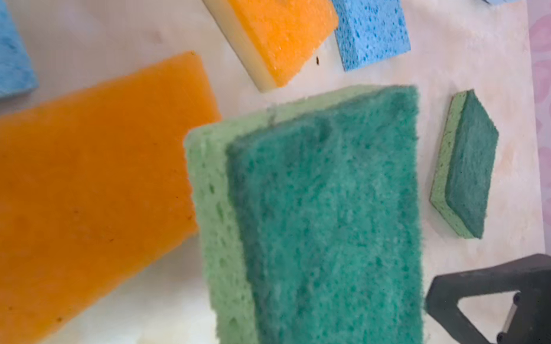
[INFO] distance from camera to the spot at pixel (195, 66) (centimetres): 18
[INFO] camera depth of the spot at pixel (498, 121) (centimetres): 47
[INFO] camera range to the spot at pixel (8, 69) (centimetres): 14
[INFO] depth to the spot at pixel (266, 271) (centimetres): 8
[INFO] the spot at pixel (55, 258) observed depth (centimetres): 14
[INFO] distance the spot at pixel (195, 66) to the spot at pixel (229, 284) (centimetres): 12
[INFO] camera range to the spot at pixel (13, 166) (centimetres): 13
[INFO] depth at the spot at pixel (229, 284) (centimetres): 9
